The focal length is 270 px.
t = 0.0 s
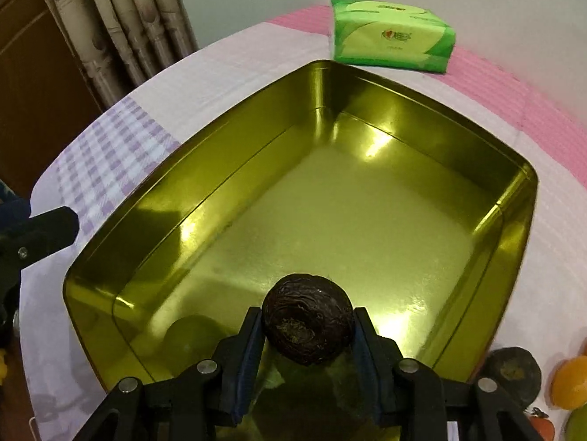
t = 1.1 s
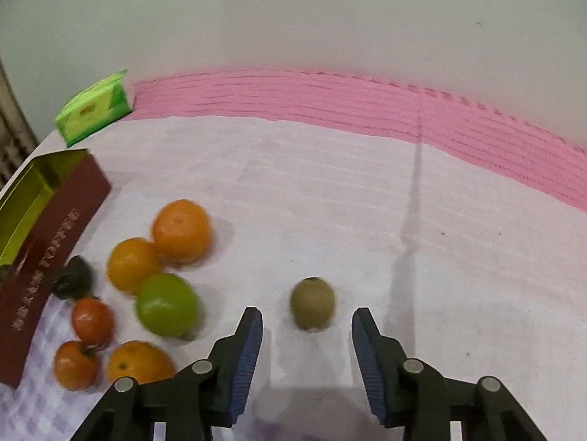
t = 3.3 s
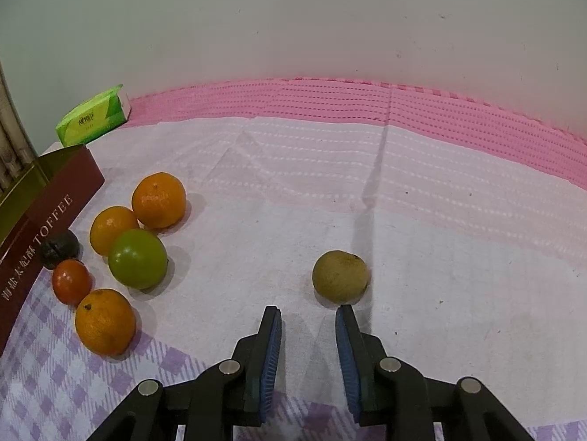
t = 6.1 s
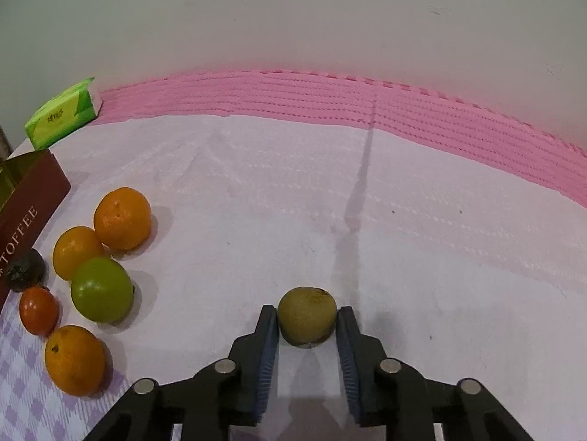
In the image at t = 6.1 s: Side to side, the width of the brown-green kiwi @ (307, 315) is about 2.5 centimetres.
